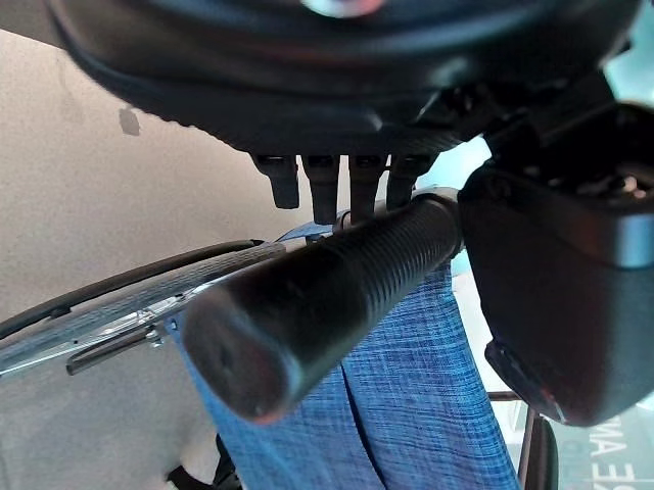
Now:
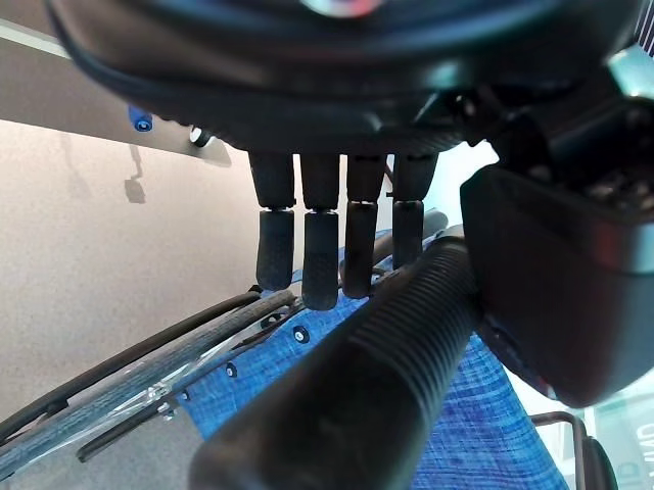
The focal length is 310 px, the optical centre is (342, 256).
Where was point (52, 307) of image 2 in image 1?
[40, 230]
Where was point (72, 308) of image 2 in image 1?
[59, 233]
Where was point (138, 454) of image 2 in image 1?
[119, 378]
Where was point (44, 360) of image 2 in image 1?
[30, 281]
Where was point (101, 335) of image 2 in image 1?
[88, 263]
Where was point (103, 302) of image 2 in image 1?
[91, 231]
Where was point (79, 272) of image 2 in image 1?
[68, 197]
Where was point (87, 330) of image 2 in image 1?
[74, 256]
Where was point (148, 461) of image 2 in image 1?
[128, 386]
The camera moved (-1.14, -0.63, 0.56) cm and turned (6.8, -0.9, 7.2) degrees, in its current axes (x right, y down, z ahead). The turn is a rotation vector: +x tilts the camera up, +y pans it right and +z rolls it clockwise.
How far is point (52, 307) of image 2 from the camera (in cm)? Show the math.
Match in image 1: (40, 230)
Lens distortion: small
With the camera's turn undone = (40, 230) rotated by (-6.8, 0.9, -7.2) degrees = (50, 304)
Parallax in y = 304 − 307 = -3 px, too small to triangulate
Depth by eye ≈ 58.6 cm
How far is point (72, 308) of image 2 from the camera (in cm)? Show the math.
Match in image 1: (59, 233)
Lens distortion: small
With the camera's turn undone = (59, 233) rotated by (-6.8, 0.9, -7.2) degrees = (68, 305)
Parallax in x = 68 − 72 = -4 px, too small to triangulate
Depth by eye ≈ 60.6 cm
